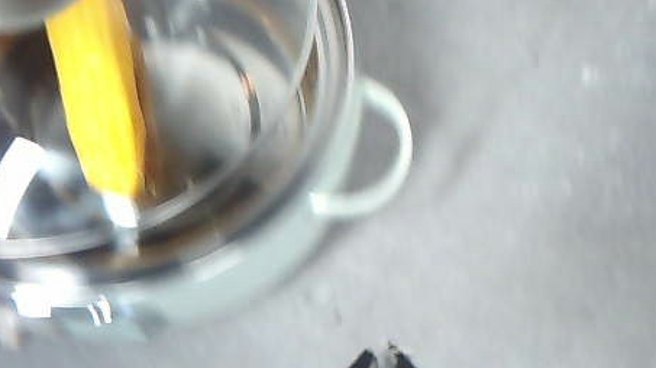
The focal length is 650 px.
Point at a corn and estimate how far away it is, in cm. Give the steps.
Position in the image: (99, 84)
Edges: (65, 111), (139, 94)
Size in the image = √((139 - 65)² + (111 - 94)²) = 76 px
True size ≈ 3.8 cm
Distance from the camera = focal length · true size / size in the image = 650 · 3.8 / 76 = 32.5 cm
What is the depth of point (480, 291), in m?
0.440
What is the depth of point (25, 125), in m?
0.363
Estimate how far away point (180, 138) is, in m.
0.415
